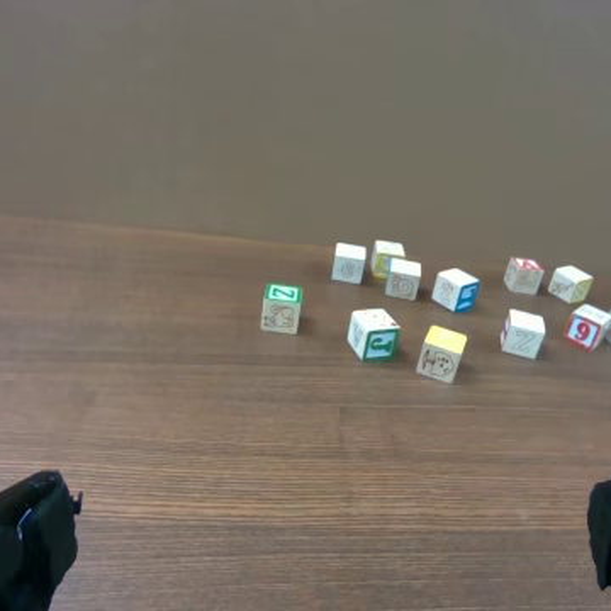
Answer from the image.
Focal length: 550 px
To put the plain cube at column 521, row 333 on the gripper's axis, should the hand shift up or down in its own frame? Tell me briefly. You'd move down.
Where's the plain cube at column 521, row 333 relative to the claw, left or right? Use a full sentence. Compared with the jaws, the plain cube at column 521, row 333 is off to the right.
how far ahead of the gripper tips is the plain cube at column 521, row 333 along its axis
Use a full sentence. Depth-wise, along the approach, the plain cube at column 521, row 333 lies in front of the fingers by 13.6 inches.
